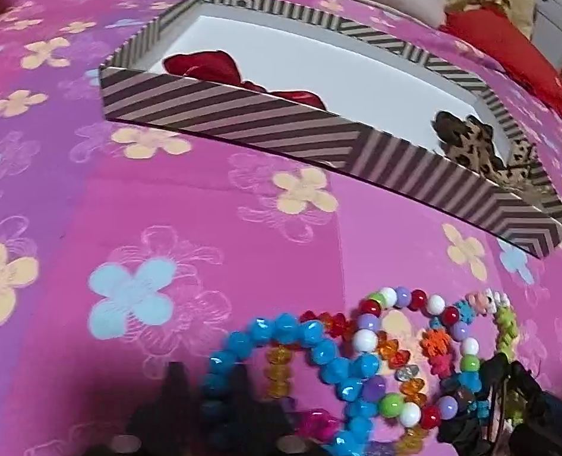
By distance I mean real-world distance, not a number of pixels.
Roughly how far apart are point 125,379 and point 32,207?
0.099 m

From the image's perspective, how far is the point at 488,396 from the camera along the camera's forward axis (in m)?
0.133

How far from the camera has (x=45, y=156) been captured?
171mm

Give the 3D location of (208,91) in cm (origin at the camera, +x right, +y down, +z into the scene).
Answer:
(-3.5, -7.3, 18.1)

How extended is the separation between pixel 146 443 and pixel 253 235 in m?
0.111

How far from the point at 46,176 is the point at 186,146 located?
0.079 m

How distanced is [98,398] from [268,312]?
74 millimetres

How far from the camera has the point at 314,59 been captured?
1.046 ft

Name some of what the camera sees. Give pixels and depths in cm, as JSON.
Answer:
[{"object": "black scrunchie", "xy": [483, 436], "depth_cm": 12.6}, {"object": "striped box", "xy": [269, 121], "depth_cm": 19.3}]

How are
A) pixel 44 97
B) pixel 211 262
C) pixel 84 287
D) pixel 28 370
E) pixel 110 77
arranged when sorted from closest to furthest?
pixel 28 370 → pixel 84 287 → pixel 211 262 → pixel 110 77 → pixel 44 97

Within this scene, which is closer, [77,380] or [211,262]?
[77,380]

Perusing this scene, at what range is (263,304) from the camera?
14.7 centimetres

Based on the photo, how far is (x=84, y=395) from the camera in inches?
4.08

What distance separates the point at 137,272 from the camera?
0.141 m

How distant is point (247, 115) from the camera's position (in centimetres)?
19.2

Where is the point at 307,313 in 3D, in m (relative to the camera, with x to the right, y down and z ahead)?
(0.011, 0.034, 0.147)

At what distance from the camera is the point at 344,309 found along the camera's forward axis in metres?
0.156

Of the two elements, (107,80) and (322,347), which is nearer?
(322,347)
